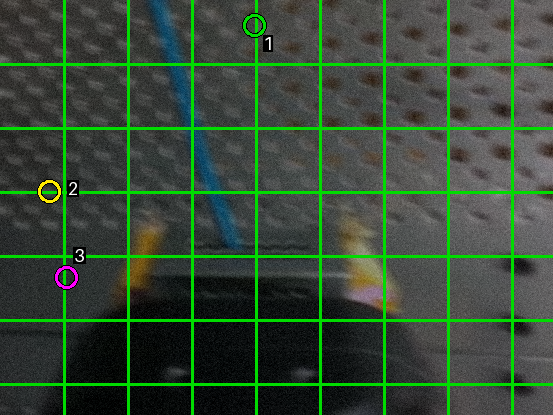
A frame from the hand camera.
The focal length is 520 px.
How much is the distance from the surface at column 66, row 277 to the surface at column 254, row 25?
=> about 18.9 cm
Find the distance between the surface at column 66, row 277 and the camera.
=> about 31.7 cm
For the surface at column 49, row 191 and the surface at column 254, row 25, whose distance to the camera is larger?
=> the surface at column 49, row 191
